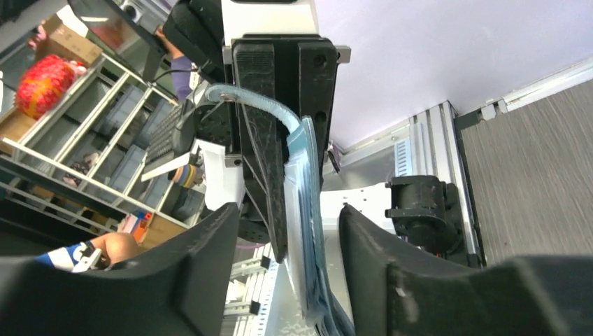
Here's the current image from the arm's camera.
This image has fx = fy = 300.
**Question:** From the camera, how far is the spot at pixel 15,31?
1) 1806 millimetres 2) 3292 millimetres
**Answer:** 2) 3292 millimetres

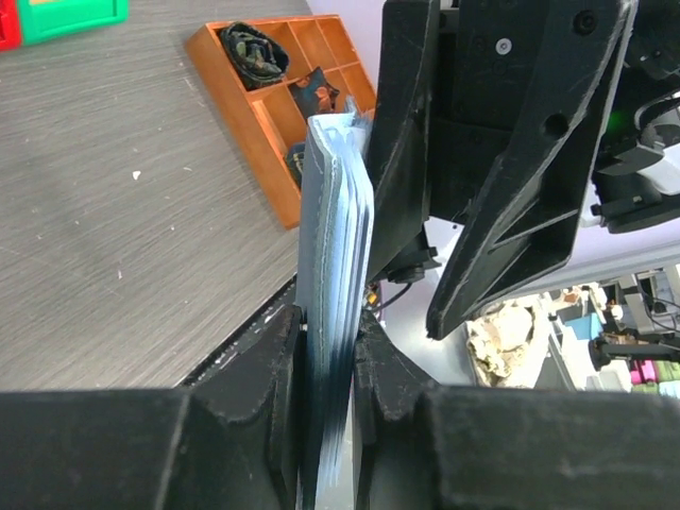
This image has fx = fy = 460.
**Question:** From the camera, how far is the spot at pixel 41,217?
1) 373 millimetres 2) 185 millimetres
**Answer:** 1) 373 millimetres

